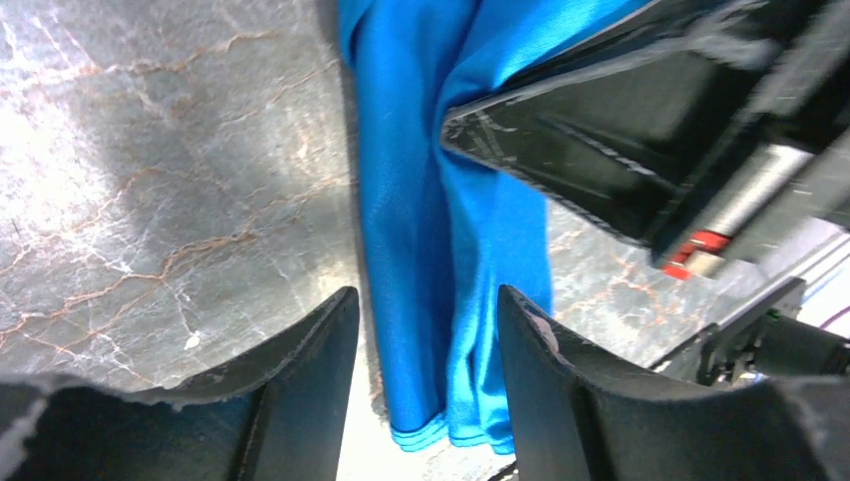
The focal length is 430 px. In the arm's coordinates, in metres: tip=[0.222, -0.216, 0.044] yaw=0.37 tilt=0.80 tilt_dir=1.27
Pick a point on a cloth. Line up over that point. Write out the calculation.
Cloth: pixel (421, 219)
Spot straight below the gripper: (390, 273)
Gap right in the image ≈ 0.014 m
Gap up in the image ≈ 0.020 m
Image right, in the arm's axes = (cos(yaw), sin(yaw)) = (cos(0.37), sin(0.37)) = (0.932, 0.362)
Image up, in the arm's axes = (-sin(yaw), cos(yaw)) = (-0.362, 0.932)
Move = gap right × image right + gap up × image up = 0.014 × (0.932, 0.362) + 0.020 × (-0.362, 0.932) = (0.006, 0.024) m
New position = tip + move = (0.222, -0.216) + (0.006, 0.024) = (0.228, -0.192) m
Distance to move = √(0.006² + 0.024²) = 0.025 m
Lined up before the move (within 0.02 m)? 0.025 ≥ 0.02, so no
